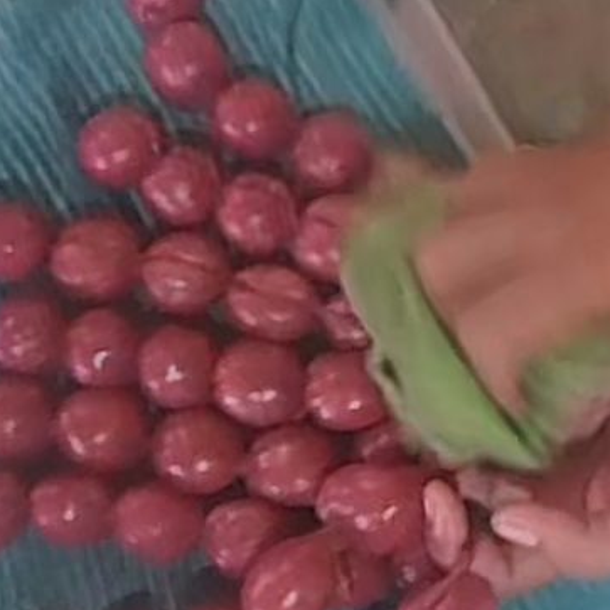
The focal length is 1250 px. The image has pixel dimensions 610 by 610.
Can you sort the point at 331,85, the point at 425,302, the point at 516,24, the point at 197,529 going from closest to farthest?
the point at 425,302
the point at 197,529
the point at 331,85
the point at 516,24

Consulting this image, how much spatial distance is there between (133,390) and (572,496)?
0.587 ft

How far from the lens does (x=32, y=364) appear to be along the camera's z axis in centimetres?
50.9

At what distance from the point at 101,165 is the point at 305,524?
0.17 metres

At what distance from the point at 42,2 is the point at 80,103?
0.156 feet

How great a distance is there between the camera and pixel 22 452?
507mm

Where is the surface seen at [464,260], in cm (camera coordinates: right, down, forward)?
(5.6, -1.6, 44.0)

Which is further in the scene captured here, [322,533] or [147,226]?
[147,226]

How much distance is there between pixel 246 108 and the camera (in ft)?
1.73

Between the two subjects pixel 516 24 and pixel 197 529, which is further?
pixel 516 24

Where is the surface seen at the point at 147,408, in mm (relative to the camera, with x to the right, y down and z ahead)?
(-64, 42, 508)

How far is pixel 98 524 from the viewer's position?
0.50m

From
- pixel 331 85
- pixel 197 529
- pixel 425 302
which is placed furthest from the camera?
pixel 331 85

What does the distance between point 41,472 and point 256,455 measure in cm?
8.7

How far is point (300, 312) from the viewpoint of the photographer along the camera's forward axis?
50.7 centimetres

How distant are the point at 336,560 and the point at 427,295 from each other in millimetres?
109

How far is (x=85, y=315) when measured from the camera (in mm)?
510

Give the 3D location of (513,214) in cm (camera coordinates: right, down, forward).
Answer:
(7.4, -3.2, 43.8)

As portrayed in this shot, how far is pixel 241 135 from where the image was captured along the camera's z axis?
52.6 centimetres

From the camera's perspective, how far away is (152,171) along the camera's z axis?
52.2 cm

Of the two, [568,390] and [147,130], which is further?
[147,130]

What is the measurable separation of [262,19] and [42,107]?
10.4 cm

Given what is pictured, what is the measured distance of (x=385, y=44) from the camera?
1.826 feet
